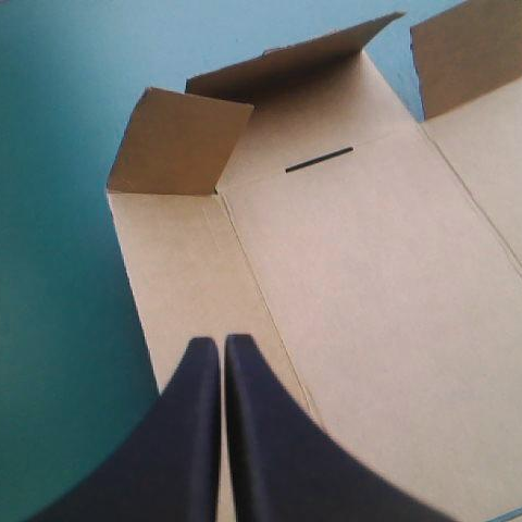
Question: Along the gripper's pointing direction, how far is the fingertip plane from the box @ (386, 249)?
Answer: 26.7 cm

